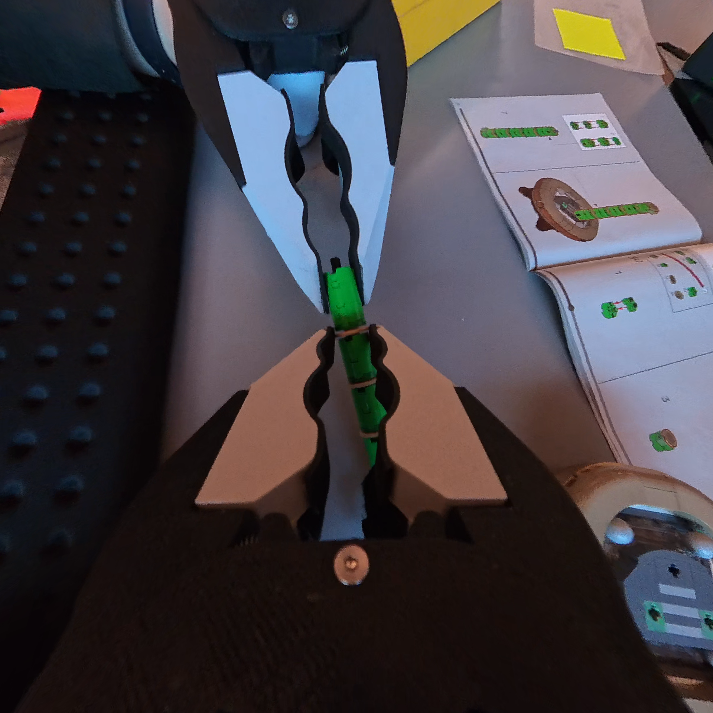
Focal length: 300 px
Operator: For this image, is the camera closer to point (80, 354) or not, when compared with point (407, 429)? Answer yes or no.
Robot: no
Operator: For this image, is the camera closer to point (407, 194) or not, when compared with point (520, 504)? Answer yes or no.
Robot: no
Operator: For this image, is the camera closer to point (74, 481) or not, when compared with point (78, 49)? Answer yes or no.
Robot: yes
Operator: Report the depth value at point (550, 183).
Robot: approx. 26.8cm
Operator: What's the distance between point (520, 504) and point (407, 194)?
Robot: approx. 24.5cm
